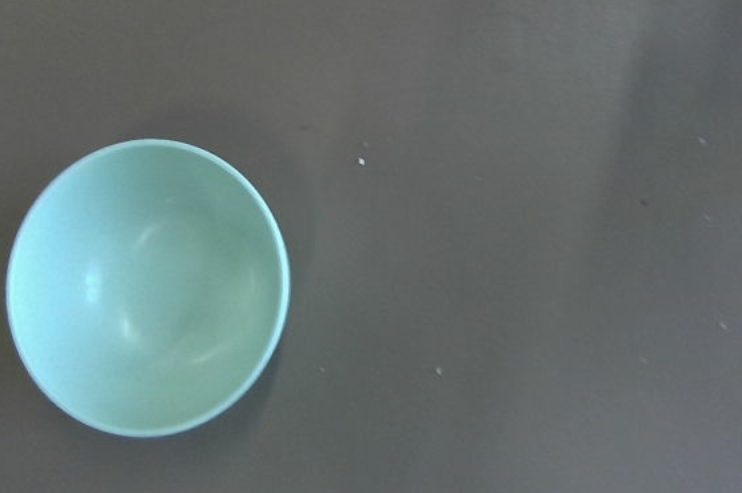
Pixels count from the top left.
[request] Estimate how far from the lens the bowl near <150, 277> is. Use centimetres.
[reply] 33.4
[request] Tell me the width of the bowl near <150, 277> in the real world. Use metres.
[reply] 0.132
